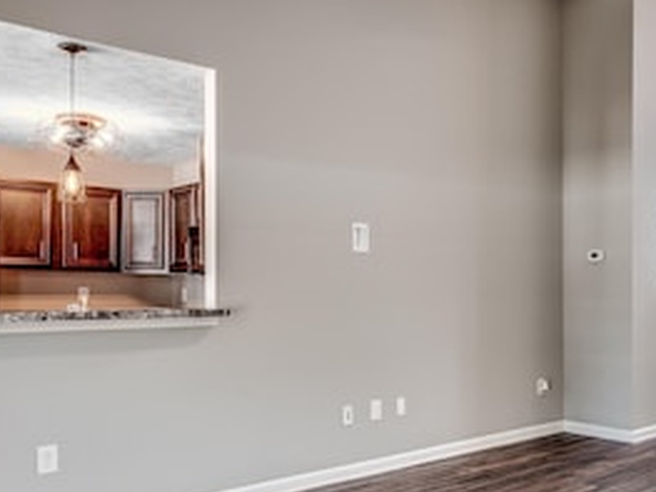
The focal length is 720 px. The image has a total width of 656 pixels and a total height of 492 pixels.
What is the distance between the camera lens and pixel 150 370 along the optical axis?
400 centimetres

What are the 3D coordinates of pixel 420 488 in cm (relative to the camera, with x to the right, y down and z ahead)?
(59, 151, 435)

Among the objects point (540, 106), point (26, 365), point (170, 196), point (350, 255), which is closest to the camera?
point (26, 365)

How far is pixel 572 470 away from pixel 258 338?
2.30 metres

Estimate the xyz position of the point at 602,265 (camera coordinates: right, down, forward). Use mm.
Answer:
(2303, 166, 5675)

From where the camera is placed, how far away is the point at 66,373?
149 inches

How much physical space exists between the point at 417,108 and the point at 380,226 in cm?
92

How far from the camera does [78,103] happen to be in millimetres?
5269

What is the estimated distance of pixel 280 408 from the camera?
439 centimetres

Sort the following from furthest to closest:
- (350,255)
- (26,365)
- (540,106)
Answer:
(540,106), (350,255), (26,365)

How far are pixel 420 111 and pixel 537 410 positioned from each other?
263cm

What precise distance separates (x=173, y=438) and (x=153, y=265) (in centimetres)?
322

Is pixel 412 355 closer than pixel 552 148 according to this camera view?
Yes

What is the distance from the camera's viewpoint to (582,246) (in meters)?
5.83

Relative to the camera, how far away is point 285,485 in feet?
14.3

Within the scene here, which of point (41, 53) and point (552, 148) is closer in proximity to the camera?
point (41, 53)

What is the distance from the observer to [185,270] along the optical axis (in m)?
6.13

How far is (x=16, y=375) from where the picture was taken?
3.67 meters

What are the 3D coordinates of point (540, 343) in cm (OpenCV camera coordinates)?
(179, 82, 575)

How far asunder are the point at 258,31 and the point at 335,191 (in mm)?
1046

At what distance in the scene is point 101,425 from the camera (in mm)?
3846

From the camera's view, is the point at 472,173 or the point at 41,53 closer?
the point at 41,53

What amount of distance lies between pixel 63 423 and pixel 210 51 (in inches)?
83.7
